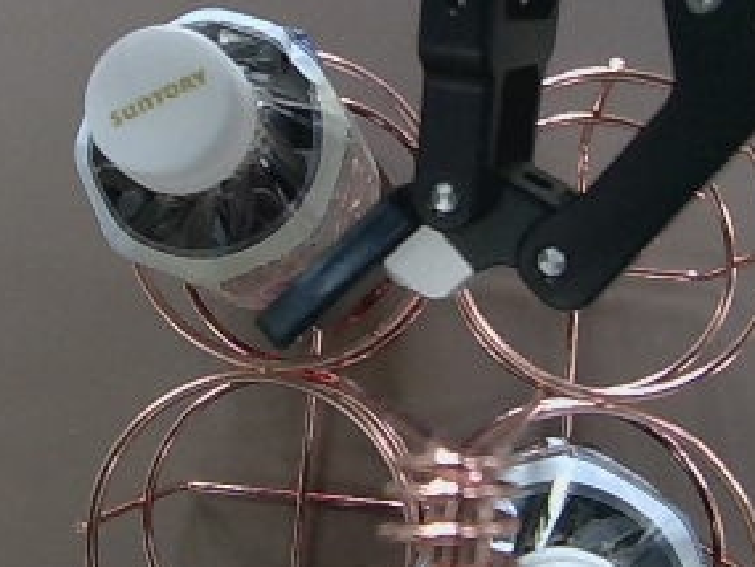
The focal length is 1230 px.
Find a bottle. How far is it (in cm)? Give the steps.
Pixel: (226, 162)
Opposite edges: (101, 224), (334, 92)
Span in pixels = √((334 - 101)² + (224 - 92)²) = 268 px
True span ≈ 6.3 cm
Distance = focal length · true span / span in pixels = 1230 · 6.3 / 268 = 28.9 cm
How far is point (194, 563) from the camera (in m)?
0.430
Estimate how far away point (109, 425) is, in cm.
44.2
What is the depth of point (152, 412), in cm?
43.8
